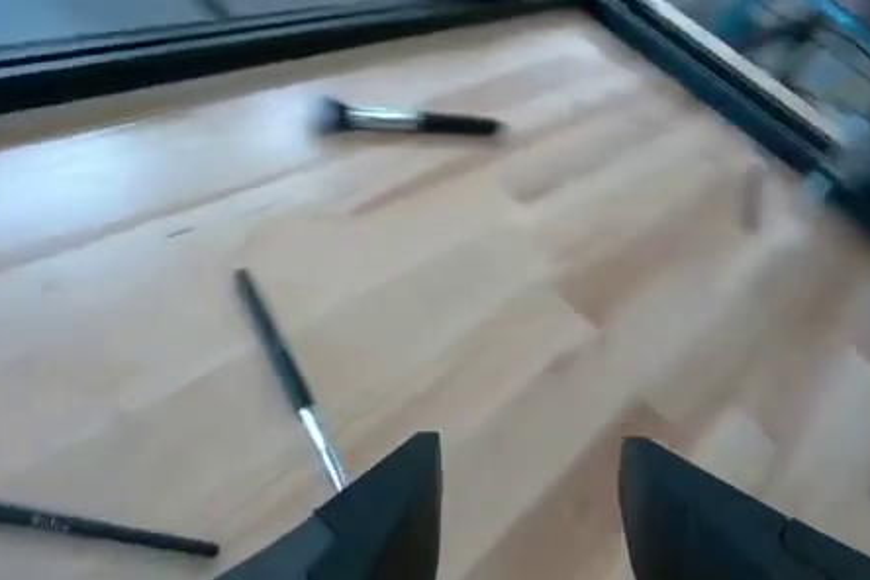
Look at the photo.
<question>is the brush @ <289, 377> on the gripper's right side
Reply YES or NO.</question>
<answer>NO</answer>
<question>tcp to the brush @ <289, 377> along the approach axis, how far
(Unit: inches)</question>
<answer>6.3</answer>
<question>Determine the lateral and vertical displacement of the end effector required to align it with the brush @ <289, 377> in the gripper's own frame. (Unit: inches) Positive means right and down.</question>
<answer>(-3.8, 1.8)</answer>
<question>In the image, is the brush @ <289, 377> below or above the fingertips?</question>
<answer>above</answer>
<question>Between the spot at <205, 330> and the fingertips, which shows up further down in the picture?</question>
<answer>the fingertips</answer>
